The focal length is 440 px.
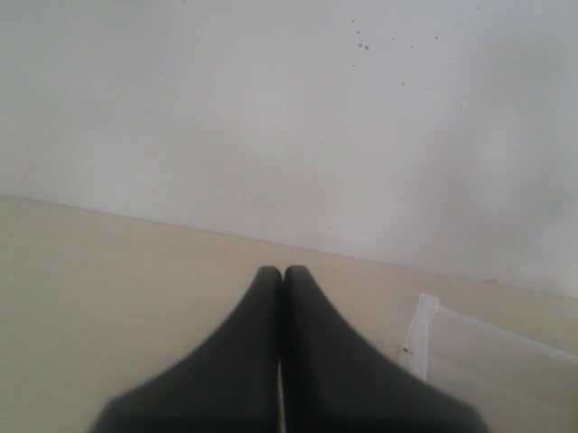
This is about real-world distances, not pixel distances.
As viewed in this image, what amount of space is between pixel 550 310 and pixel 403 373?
59.3 cm

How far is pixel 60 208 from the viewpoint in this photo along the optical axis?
603 millimetres

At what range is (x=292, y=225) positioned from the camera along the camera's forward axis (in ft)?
1.96

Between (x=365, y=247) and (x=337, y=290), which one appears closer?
(x=337, y=290)

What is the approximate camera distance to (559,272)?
59.4cm

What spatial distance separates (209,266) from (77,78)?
281 millimetres

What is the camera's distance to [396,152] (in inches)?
21.69

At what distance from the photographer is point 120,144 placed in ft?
1.88

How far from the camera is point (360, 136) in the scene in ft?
1.79

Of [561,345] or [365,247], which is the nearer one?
[561,345]

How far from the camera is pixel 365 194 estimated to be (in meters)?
0.57

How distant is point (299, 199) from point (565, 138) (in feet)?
1.07

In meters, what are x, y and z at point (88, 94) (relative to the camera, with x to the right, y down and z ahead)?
(-0.244, -0.126, 0.552)

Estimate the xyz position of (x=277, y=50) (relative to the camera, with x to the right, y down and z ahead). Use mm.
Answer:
(-11, -170, 520)

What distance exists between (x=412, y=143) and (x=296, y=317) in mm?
490

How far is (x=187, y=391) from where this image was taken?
2.33 inches

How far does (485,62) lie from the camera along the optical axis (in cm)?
51.0

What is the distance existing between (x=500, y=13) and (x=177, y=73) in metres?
0.37

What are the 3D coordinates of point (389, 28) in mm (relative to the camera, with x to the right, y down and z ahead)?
(115, -190, 505)

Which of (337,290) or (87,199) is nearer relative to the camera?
(337,290)

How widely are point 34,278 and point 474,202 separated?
1.667 feet
